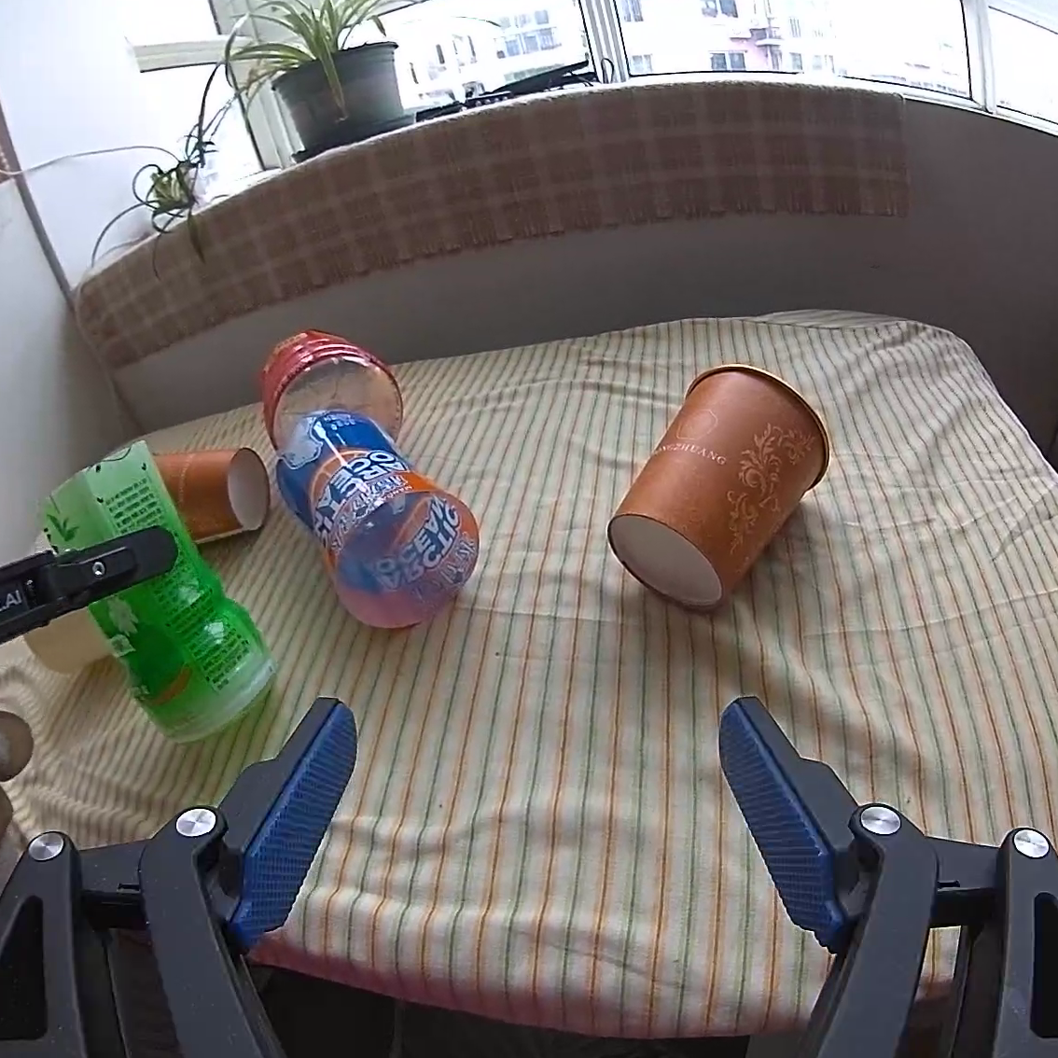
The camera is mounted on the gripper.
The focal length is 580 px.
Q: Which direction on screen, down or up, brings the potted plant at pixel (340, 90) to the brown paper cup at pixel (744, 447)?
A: Down
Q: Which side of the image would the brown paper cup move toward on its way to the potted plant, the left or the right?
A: Left
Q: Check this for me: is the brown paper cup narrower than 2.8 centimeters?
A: No
